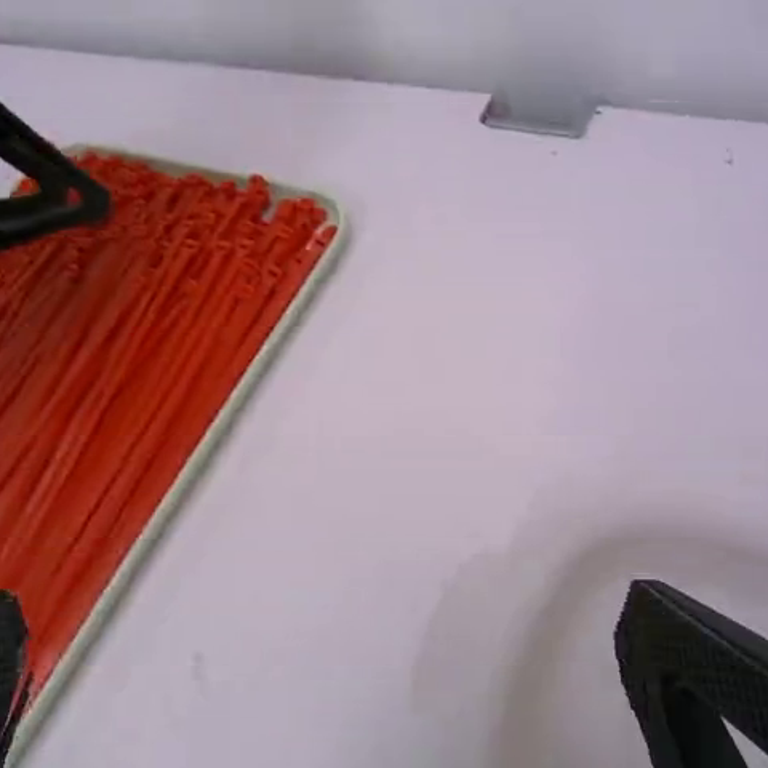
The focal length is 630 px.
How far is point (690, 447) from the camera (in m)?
0.26
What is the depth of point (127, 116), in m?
0.49
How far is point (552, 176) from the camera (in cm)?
35.7
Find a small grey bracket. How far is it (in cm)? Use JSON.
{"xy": [532, 112], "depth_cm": 39.4}
